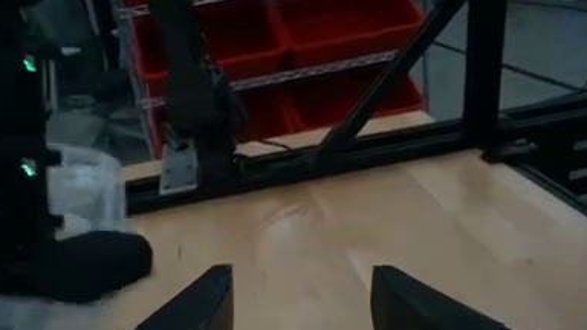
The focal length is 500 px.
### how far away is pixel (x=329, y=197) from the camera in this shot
60.7 cm

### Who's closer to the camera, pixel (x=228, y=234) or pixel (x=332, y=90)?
Pixel (x=228, y=234)

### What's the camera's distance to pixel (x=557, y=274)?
43.3 cm

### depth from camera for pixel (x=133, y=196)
63.5 cm

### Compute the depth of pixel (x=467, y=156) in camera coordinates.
67.4 cm

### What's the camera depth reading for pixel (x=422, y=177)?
62.8 cm

